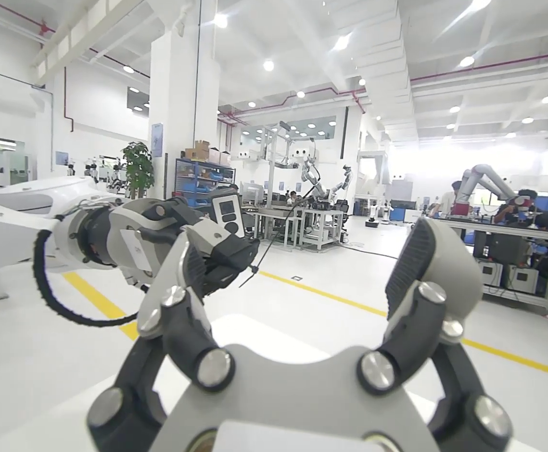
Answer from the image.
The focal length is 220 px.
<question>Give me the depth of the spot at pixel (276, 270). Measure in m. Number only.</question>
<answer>2.968</answer>
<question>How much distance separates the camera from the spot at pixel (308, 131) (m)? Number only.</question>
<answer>7.212</answer>
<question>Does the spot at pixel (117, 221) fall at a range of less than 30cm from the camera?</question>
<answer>Yes.</answer>
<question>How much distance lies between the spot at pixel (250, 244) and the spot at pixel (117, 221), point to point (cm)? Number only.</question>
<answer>11.0</answer>
